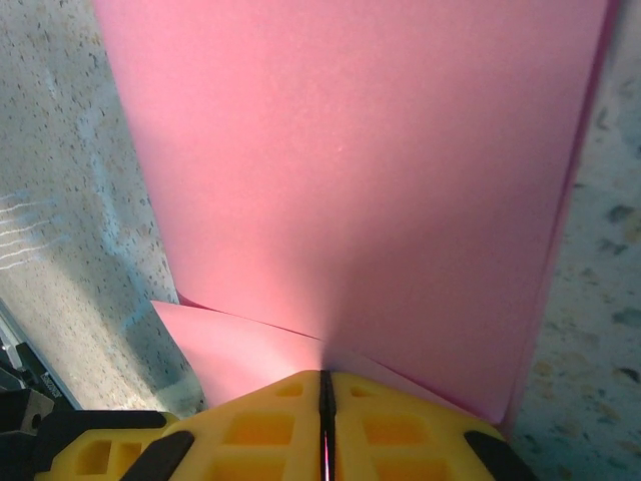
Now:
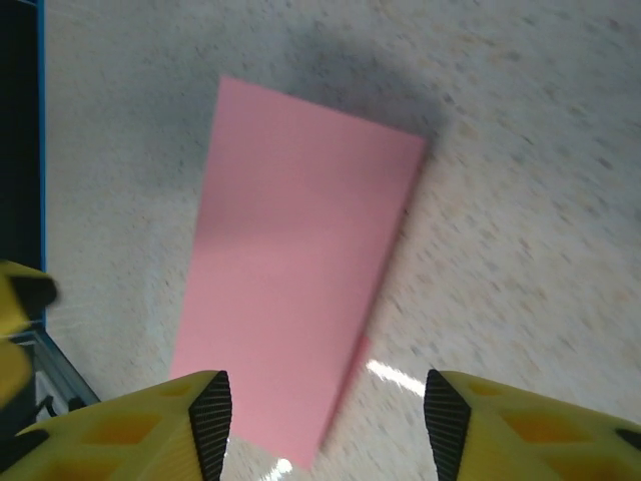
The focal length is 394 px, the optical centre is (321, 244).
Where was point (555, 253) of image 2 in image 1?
out of view
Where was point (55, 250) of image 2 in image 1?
out of view
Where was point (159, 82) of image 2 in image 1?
out of view
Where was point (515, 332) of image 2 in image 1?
out of view
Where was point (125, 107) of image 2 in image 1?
out of view
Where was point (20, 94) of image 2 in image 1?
out of view
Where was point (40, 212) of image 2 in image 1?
out of view
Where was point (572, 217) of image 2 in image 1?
out of view
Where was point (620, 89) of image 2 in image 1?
out of view
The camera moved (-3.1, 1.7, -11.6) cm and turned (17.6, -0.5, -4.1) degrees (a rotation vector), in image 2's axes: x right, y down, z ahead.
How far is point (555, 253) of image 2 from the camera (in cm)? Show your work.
Same point in image 1: out of view, so can't triangulate
Depth by eye ≈ 14.3 cm
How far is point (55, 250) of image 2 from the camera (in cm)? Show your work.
Same point in image 1: out of view, so can't triangulate
Depth by eye ≈ 56.5 cm
